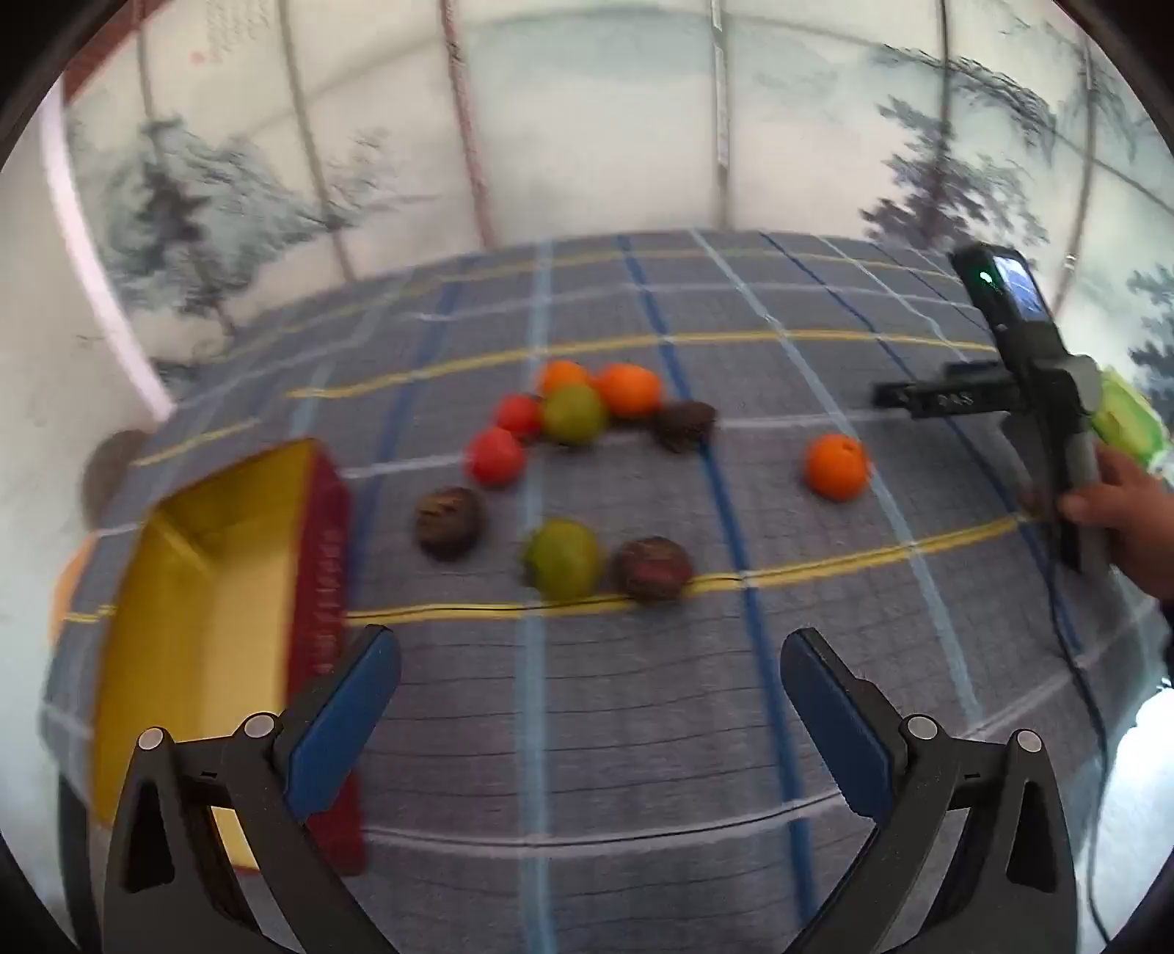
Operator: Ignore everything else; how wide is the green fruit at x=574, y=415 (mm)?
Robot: 47 mm
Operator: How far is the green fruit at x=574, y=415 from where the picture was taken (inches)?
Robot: 12.2 in
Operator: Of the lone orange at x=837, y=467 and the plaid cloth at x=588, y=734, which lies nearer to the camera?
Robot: the plaid cloth
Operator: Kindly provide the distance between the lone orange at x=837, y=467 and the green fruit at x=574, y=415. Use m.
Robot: 0.180 m
